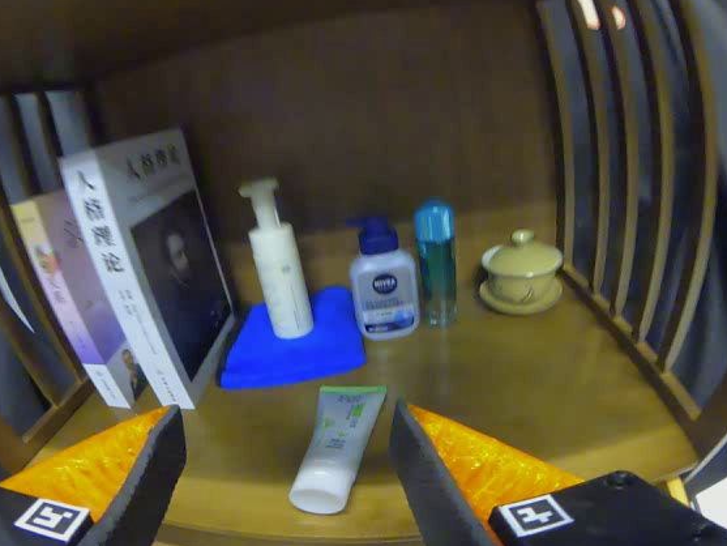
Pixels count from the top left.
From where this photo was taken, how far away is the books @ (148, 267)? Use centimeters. 29.8cm.
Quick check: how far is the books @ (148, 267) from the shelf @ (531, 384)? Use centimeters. 32.6cm.
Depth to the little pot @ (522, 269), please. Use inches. 15.6in.
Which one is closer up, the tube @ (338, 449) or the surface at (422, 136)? The tube @ (338, 449).
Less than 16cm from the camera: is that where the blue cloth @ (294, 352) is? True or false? False.
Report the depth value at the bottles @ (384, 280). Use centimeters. 38.5cm.
